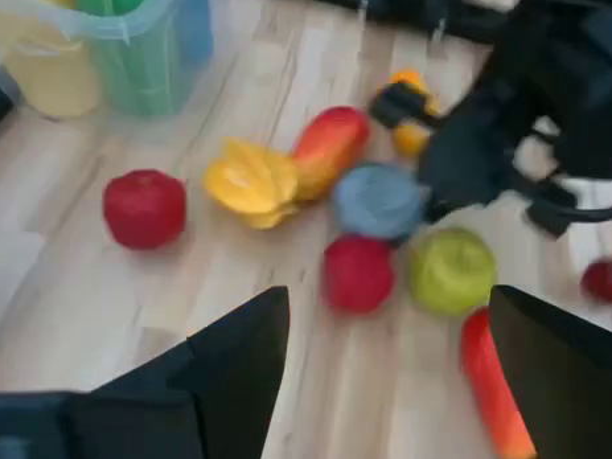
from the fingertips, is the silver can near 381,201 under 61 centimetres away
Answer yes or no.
Yes
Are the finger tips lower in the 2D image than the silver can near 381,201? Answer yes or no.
Yes
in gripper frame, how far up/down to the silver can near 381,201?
Down 4.5 centimetres
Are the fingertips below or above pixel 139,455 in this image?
Above
